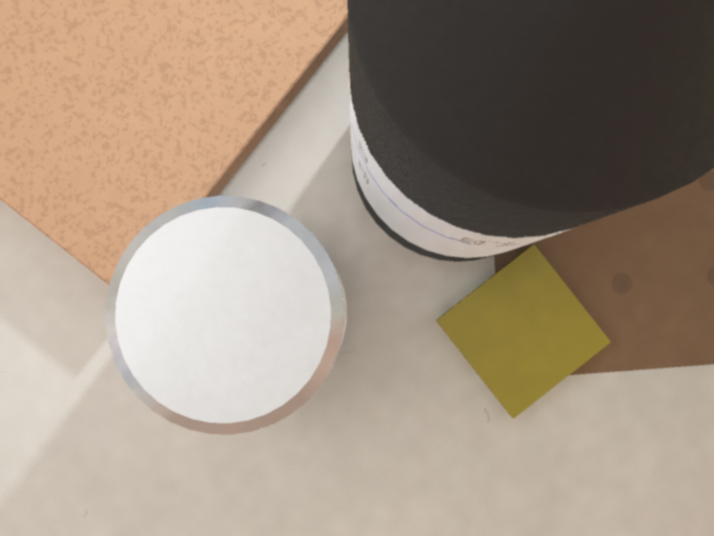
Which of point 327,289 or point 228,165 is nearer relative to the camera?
point 327,289

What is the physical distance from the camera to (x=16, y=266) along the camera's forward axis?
1.412ft

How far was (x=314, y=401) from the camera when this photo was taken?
42.9 centimetres

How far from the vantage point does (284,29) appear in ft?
1.350

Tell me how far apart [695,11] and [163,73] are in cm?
28.9

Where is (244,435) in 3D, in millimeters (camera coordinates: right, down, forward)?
(-46, 69, 428)

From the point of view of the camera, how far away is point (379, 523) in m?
0.427

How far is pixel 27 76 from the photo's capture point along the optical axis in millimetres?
411

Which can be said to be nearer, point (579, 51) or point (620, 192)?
point (579, 51)

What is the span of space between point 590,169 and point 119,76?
26.9 cm

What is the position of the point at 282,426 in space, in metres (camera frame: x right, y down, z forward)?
(-0.031, 0.065, 0.428)

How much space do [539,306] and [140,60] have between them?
18.7 cm

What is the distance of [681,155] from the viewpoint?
7.40 inches

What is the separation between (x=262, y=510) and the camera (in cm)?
42.7

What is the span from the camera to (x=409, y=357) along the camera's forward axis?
42.9 cm

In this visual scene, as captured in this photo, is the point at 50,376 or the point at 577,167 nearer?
the point at 577,167

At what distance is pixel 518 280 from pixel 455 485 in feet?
0.288
